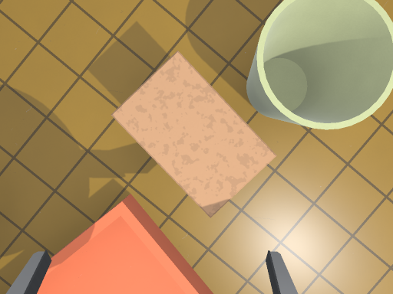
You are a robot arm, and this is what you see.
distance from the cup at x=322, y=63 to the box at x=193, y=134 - 105 millimetres
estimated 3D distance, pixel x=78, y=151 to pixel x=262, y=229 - 152 millimetres
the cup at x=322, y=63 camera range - 182 millimetres
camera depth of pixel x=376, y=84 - 138 millimetres
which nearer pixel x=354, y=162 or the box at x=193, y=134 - the box at x=193, y=134
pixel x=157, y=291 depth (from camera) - 212 millimetres
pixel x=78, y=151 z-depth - 210 millimetres
